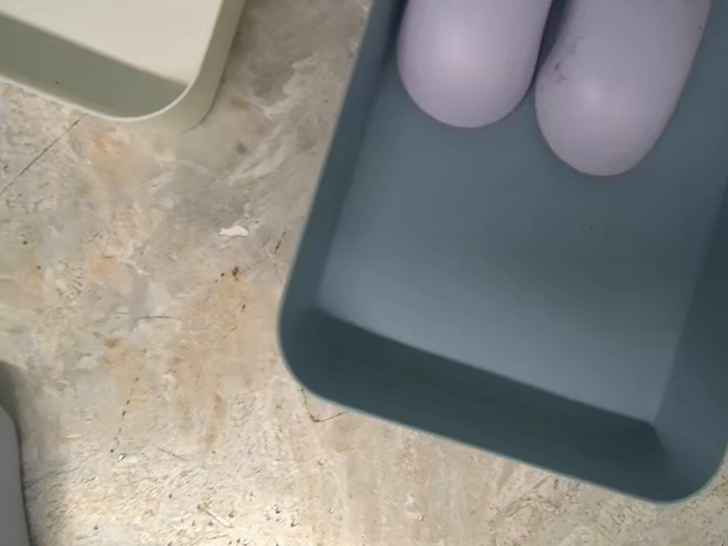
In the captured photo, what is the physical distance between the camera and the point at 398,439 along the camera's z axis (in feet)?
0.76

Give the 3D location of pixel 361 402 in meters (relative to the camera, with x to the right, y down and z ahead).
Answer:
(0.000, 0.047, 0.195)

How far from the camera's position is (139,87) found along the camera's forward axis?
0.23m

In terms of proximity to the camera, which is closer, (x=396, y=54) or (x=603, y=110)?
(x=603, y=110)

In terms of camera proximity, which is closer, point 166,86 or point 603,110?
point 603,110

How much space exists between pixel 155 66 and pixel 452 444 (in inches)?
7.81

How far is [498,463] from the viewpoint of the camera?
9.08 inches

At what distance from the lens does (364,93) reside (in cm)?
21.8

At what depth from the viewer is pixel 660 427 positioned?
0.752 feet

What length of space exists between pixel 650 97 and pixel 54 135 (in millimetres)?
244

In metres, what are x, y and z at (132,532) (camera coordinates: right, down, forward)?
(-0.098, 0.105, 0.225)

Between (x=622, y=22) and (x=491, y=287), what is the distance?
11.2 cm

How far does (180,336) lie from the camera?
0.23m

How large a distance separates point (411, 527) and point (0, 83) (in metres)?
0.25

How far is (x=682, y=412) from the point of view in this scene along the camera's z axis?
22.3cm

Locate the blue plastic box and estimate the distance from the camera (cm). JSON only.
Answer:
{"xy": [511, 375], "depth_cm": 23.3}

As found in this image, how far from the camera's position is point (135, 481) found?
22.7 centimetres

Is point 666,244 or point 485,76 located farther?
point 666,244
